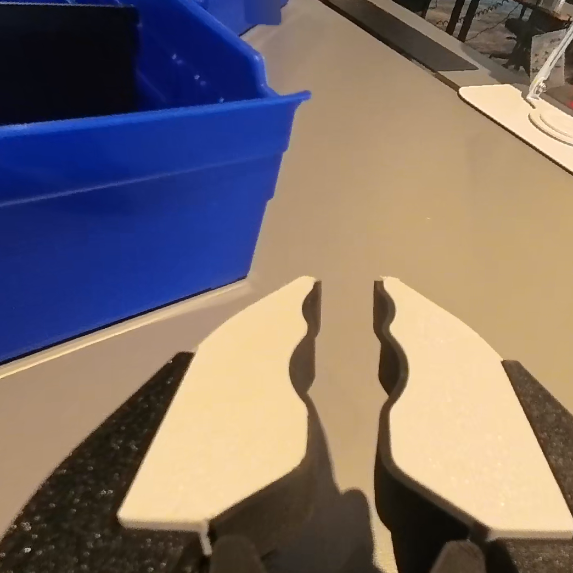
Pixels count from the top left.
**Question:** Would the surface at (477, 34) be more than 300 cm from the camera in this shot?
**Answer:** yes

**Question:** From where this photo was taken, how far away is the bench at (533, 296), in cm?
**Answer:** approximately 27.3 cm

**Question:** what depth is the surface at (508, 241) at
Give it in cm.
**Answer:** approximately 31.3 cm

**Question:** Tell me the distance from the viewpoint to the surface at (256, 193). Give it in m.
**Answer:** approximately 0.200 m

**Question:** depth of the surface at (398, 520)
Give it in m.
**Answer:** approximately 0.070 m

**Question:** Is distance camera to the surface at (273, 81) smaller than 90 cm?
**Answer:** yes

